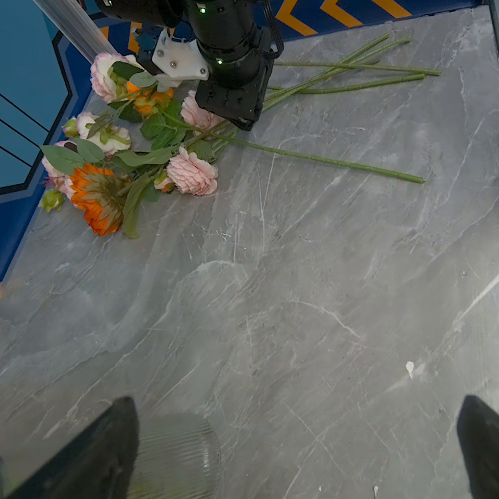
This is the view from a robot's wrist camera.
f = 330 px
**Question:** How far do I shift left or right to line up with the orange sunflower near [95, 196]?
(A) right 25.8 cm
(B) left 25.8 cm
**Answer:** (B) left 25.8 cm

